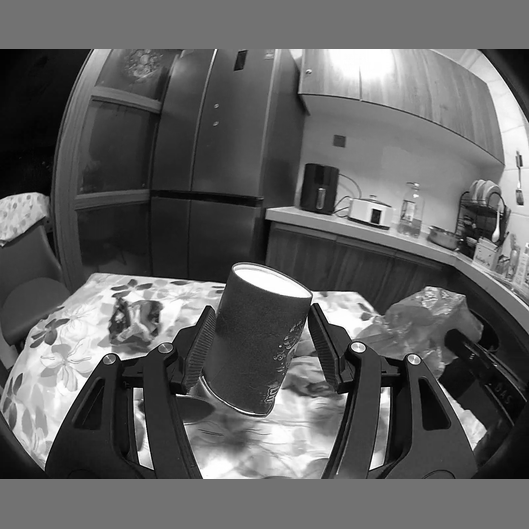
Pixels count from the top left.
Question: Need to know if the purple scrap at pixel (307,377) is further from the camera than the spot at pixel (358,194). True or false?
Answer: false

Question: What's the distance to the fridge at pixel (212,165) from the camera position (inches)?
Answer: Somewhere near 33.0 inches.

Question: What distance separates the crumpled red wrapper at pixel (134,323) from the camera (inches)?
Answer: 8.6 inches or so.

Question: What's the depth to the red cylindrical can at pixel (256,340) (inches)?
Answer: Around 3.9 inches.

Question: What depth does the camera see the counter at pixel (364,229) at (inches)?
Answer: 31.3 inches from the camera.

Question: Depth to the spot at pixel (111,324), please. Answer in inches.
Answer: The spot at pixel (111,324) sits about 9.0 inches away.

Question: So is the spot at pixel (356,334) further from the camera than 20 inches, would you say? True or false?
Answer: false

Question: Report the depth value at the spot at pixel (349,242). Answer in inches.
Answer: About 33.4 inches.

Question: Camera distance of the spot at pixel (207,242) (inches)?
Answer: 37.7 inches.

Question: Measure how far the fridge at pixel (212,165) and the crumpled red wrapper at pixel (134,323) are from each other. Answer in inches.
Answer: They're about 32.0 inches apart.

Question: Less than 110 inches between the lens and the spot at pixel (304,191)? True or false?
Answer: true

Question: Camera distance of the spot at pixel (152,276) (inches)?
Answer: Estimated at 48.5 inches.

